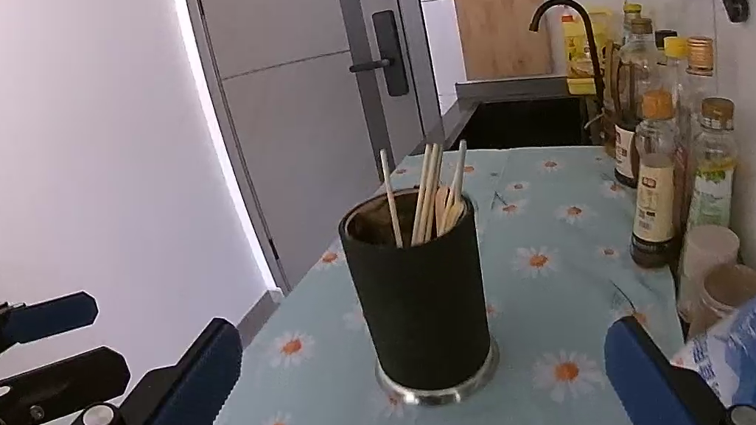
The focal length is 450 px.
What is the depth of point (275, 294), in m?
2.062
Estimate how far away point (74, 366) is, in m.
0.112
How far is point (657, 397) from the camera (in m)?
0.078
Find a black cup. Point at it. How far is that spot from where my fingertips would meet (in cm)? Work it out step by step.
Where the fingertips would meet: at (424, 323), depth ≈ 12.9 cm
Black cup: at (423, 300), depth ≈ 33.2 cm
Forward = object depth − fingertip depth = 33.2 − 12.9 = 20.3 cm
Right of the fingertips ≈ 0.1 cm
Down from the fingertips ≈ 3.9 cm
Total distance = √(forward² + right² + down²) = √(20.3² + 0.1² + 3.9²) = 20.7 cm
